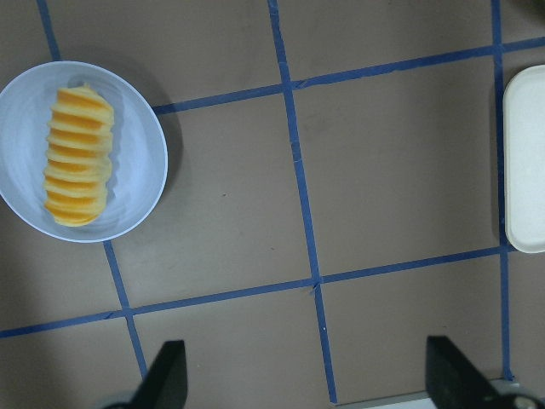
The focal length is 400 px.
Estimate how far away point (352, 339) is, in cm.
52.4
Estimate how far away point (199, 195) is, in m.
0.475
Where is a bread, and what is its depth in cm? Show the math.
Pixel: (78, 155)
Edge pixels: (73, 227), (86, 84)
Size in pixels = sqrt((86 - 73)^2 + (227 - 84)^2) = 144 px
True size ≈ 15.7 cm
Depth = focal length * true size / size in pixels = 400 * 15.7 / 144 = 43.6 cm
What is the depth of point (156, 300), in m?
0.507
